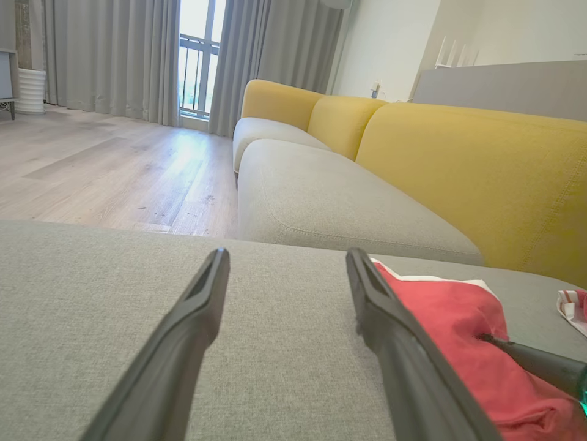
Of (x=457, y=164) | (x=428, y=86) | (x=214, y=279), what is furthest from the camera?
(x=428, y=86)

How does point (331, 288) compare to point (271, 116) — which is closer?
point (331, 288)

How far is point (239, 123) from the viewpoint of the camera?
7.802 feet

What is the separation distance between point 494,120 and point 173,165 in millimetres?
1762

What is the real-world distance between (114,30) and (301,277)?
3732 millimetres

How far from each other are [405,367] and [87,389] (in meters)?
0.196

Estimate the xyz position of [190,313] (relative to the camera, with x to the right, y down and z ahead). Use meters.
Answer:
(-0.026, 0.024, 0.074)

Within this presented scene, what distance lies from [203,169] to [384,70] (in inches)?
57.72

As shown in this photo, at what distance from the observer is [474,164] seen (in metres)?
0.866

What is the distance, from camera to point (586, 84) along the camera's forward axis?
2.904 ft

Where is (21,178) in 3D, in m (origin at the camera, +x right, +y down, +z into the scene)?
(-1.217, -0.190, 1.275)

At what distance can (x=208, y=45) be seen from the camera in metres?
3.320

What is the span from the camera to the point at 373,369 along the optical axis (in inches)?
9.11

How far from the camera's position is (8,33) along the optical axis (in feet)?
7.413

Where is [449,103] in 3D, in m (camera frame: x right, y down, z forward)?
(0.759, -0.570, 1.481)

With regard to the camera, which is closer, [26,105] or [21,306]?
[21,306]

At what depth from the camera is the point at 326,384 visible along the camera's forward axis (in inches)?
8.26

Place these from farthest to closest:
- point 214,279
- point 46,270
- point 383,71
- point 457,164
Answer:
point 383,71 > point 457,164 > point 46,270 > point 214,279

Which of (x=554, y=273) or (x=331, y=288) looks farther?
(x=554, y=273)

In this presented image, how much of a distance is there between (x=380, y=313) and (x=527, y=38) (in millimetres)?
1915

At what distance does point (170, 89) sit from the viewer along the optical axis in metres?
3.237

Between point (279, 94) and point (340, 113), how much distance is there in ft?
2.913

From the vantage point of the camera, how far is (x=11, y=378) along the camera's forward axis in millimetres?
164
